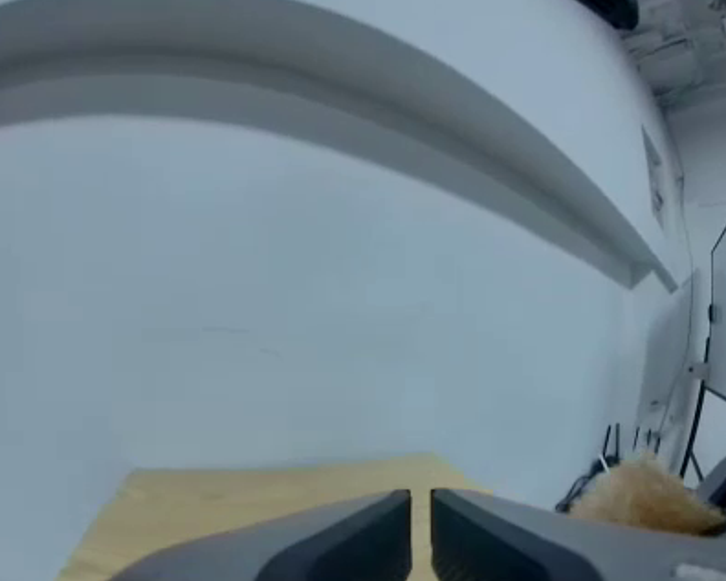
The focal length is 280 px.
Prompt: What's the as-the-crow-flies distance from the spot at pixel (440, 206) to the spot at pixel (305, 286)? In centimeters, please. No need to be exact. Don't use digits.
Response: Thirty-five centimetres

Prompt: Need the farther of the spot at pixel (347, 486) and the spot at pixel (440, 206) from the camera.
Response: The spot at pixel (440, 206)

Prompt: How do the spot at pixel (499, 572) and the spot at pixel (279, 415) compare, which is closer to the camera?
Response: The spot at pixel (499, 572)

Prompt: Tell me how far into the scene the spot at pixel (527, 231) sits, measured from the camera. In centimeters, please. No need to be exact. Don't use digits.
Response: Seventy-three centimetres

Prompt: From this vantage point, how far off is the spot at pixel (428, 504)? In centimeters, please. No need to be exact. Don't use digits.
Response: Thirty-two centimetres

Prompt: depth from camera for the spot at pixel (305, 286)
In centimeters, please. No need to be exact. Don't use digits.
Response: Forty-nine centimetres

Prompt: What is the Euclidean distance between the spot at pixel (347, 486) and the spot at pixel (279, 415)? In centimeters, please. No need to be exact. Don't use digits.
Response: Seventeen centimetres

